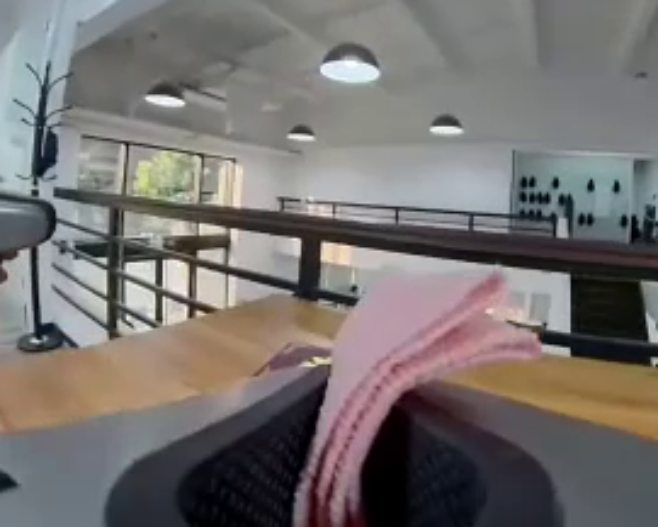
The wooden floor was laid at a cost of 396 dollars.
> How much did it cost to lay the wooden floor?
Laying the wooden floor cost 396 dollars.
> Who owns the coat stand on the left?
The photo can't show who owns the coat stand.
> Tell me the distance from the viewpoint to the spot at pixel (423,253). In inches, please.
35.4 in
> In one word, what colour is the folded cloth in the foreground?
Pink
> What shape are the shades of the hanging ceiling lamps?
Domed, like half spheres.
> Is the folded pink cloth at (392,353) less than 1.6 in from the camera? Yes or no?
no
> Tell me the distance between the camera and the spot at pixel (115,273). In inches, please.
71.2 in
